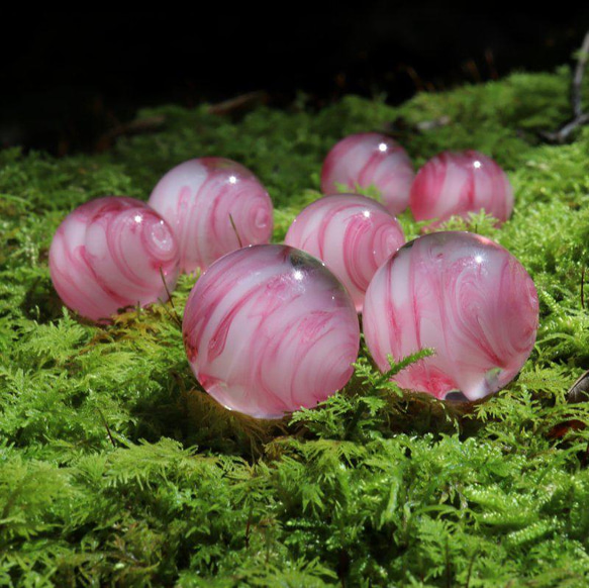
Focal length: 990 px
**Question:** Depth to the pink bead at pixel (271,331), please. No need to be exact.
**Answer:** The camera is 9 centimeters from the pink bead at pixel (271,331).

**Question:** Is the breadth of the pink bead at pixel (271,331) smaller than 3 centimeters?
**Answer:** Yes.

